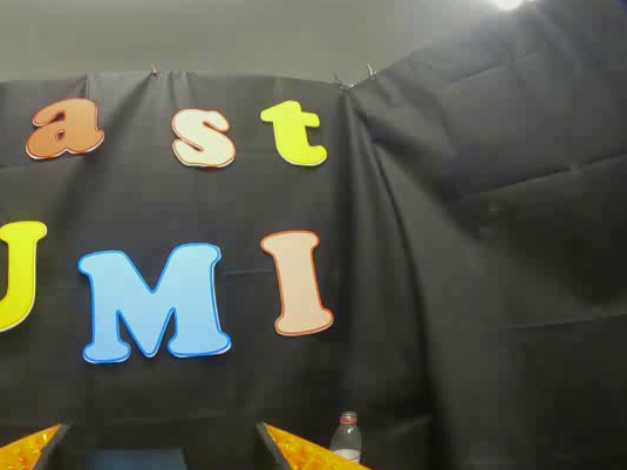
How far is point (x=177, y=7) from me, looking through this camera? Approximately 135.2 cm.
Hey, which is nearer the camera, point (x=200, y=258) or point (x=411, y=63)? Point (x=200, y=258).
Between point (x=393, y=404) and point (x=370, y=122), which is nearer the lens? Point (x=393, y=404).
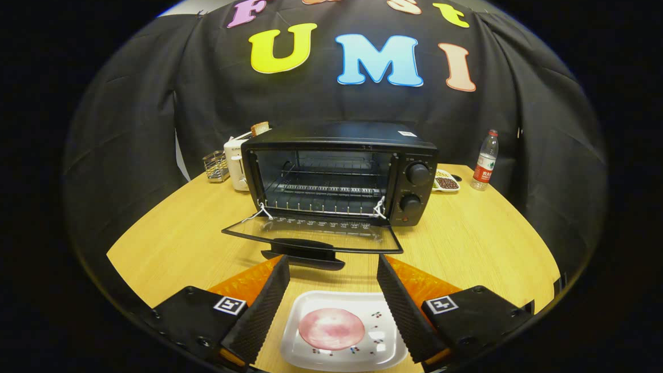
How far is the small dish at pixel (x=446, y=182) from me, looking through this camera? Approximately 49.5 cm.
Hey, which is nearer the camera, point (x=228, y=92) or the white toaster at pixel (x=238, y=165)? The white toaster at pixel (x=238, y=165).
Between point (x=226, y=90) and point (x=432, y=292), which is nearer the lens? Point (x=432, y=292).
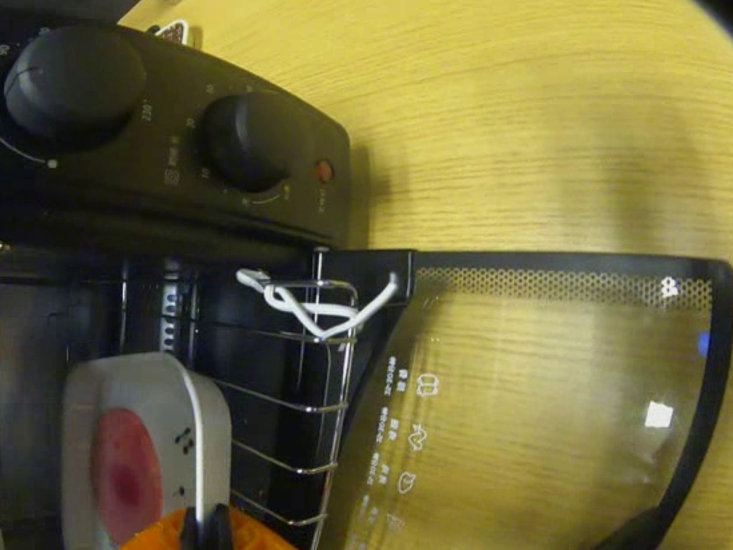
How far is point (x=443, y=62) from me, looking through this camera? Approximately 19.5 cm.
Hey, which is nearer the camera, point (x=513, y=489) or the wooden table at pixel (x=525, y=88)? Point (x=513, y=489).
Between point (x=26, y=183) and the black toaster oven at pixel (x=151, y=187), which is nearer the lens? Point (x=26, y=183).
